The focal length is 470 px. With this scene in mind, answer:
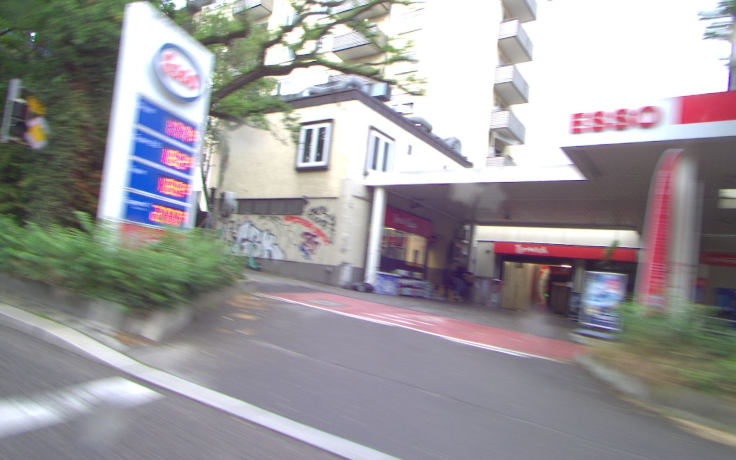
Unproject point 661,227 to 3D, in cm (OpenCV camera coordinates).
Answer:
(642, -6, 1014)

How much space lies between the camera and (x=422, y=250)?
23612 millimetres

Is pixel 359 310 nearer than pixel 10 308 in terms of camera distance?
No

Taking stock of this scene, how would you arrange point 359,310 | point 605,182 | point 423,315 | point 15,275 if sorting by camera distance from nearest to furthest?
point 15,275, point 359,310, point 423,315, point 605,182

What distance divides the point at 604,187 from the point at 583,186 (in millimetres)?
712

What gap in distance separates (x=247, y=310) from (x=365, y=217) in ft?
34.9

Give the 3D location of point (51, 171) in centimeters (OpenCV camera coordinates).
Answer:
(-532, -93, 817)

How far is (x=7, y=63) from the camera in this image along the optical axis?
29.0 feet

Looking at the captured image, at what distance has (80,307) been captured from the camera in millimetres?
6203

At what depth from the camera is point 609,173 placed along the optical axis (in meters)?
13.8

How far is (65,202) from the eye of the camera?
8196mm

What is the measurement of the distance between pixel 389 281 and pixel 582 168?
354 inches

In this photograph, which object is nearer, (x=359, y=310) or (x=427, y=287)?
(x=359, y=310)

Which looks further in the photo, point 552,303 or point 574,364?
point 552,303

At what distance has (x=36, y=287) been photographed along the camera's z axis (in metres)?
6.76

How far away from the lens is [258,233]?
69.6ft

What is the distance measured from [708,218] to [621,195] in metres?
4.63

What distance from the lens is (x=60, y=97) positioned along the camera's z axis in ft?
26.6

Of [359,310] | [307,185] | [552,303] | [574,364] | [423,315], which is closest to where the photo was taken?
[574,364]

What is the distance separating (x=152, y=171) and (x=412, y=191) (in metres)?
13.6

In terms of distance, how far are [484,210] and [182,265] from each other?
18626mm

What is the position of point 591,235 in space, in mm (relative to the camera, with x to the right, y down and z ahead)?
(11862, 290, 24658)

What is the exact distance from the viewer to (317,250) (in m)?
19.0
